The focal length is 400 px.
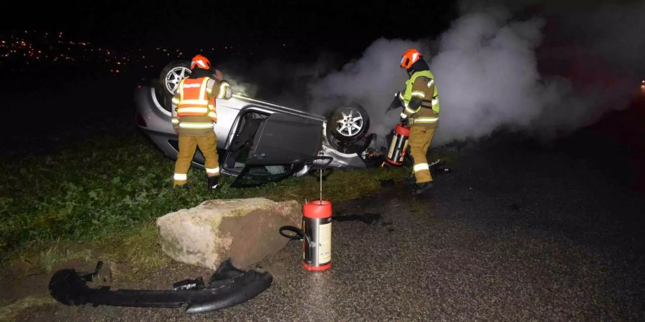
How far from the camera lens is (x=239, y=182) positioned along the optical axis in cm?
567

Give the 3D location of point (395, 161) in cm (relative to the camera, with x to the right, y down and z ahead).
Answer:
(115, 1, 633)

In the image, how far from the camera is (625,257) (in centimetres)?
373

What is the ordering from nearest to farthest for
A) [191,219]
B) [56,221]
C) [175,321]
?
[175,321]
[191,219]
[56,221]

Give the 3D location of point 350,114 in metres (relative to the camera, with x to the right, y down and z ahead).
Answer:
(0.47, -0.78, 6.66)

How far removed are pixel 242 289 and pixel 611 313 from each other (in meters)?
2.71

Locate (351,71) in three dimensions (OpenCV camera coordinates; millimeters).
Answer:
(585, -1799, 8086)

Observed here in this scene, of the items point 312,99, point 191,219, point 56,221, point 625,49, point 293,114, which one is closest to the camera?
point 191,219

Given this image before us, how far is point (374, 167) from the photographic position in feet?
22.1

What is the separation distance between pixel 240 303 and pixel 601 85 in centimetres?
1252

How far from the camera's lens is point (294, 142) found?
5312mm

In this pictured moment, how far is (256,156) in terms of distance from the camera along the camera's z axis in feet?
16.6

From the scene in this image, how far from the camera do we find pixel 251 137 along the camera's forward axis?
5660 millimetres

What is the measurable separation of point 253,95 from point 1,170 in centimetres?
436

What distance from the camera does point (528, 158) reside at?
25.8ft

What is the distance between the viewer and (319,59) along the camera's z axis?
80.3 feet

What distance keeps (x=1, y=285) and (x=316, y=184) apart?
12.3 feet

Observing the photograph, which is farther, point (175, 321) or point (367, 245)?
point (367, 245)

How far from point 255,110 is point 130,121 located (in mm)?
8516

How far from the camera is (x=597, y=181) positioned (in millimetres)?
6188

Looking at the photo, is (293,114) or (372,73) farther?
(372,73)

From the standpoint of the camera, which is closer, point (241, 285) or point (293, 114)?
point (241, 285)

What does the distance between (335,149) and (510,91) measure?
443 cm
